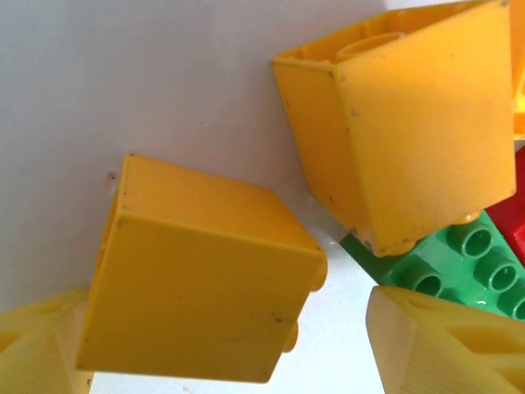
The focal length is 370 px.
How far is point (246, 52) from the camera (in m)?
0.082
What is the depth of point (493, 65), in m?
0.061
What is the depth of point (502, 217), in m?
0.099
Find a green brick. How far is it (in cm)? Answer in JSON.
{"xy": [464, 264], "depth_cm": 9.2}
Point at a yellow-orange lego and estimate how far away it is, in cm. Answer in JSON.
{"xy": [398, 101], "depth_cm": 6.0}
